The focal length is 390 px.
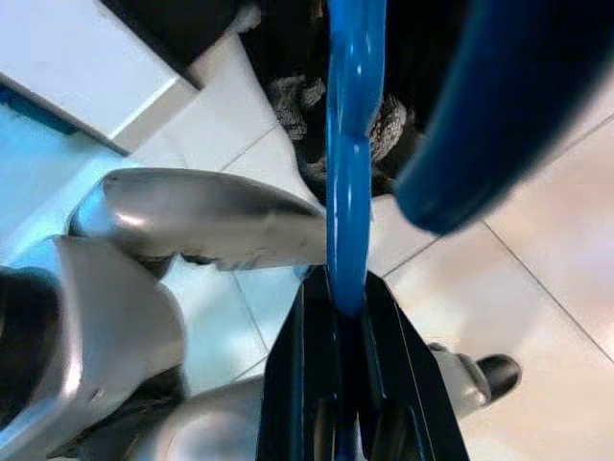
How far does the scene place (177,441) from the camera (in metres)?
0.198

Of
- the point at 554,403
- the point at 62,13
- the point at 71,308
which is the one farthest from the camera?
the point at 62,13

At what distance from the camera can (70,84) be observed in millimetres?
939

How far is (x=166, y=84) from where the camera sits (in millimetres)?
1062

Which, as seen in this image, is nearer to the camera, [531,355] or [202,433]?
[202,433]

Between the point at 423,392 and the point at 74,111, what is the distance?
45.76 inches

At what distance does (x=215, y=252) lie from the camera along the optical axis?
363mm

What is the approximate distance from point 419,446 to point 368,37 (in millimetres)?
75

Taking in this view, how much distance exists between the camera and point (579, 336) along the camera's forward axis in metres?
0.608

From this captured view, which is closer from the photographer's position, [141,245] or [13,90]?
[141,245]

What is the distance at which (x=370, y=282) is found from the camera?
0.289 ft

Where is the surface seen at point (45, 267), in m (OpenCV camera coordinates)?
(-0.151, 0.025, 0.214)

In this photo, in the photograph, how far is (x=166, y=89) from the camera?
3.501 ft

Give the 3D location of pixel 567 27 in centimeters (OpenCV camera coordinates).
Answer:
(4.4, -3.3, 6.6)

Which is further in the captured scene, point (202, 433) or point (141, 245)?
point (141, 245)

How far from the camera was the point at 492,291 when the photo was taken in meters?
0.683

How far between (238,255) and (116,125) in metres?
0.882

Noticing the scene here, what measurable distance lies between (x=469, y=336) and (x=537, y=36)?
689mm

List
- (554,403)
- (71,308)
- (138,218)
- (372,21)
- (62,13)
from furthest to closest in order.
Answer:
(62,13)
(554,403)
(138,218)
(71,308)
(372,21)

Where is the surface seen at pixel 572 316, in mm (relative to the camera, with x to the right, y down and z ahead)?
(421, 152, 622)

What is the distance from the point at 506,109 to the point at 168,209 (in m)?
0.286

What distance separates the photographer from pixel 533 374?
61.6 centimetres

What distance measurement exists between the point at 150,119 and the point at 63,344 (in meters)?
1.032
